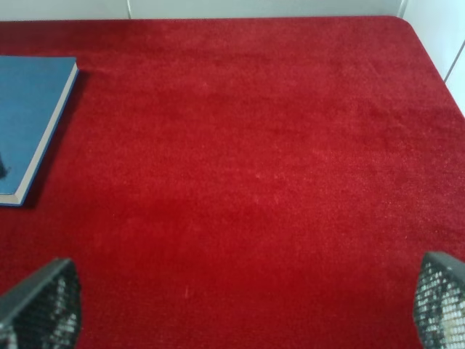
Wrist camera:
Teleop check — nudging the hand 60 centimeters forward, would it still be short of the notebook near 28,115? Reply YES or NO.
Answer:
NO.
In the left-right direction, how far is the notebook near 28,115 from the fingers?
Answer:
Left 21.9 centimeters.
